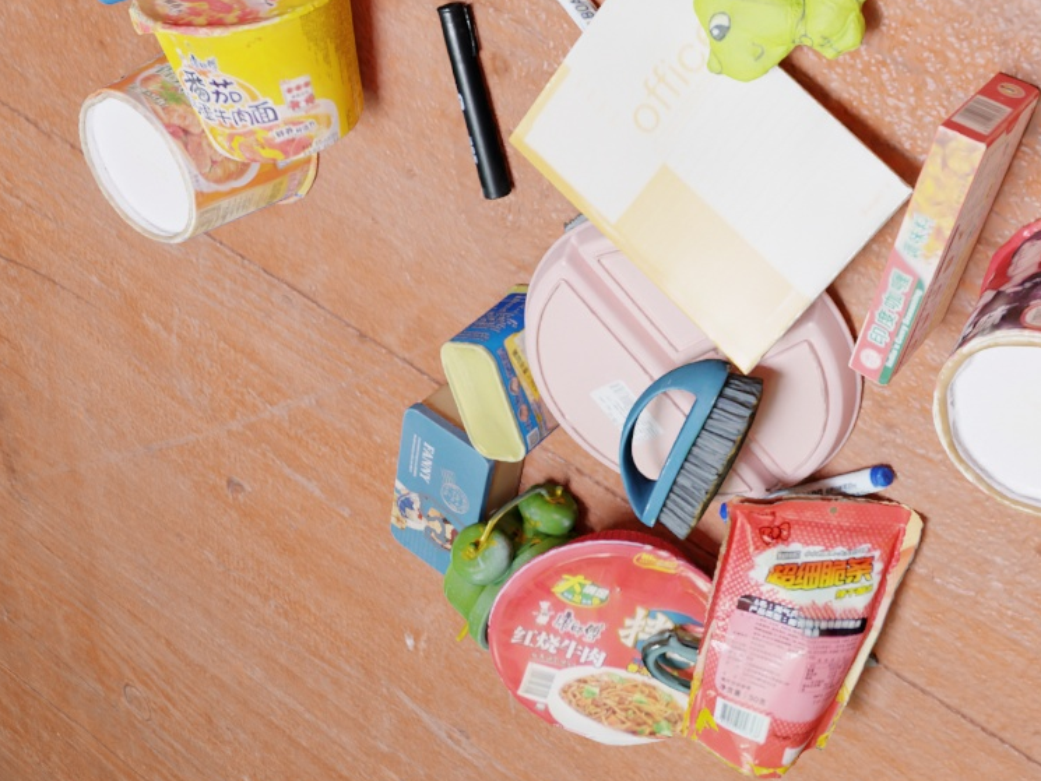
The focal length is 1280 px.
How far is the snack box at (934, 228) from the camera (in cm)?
66.7
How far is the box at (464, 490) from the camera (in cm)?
104.1
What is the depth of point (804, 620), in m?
0.823
